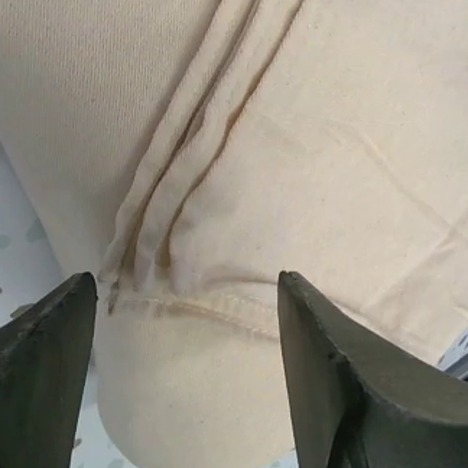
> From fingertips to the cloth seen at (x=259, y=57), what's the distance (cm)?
Around 6.3 centimeters
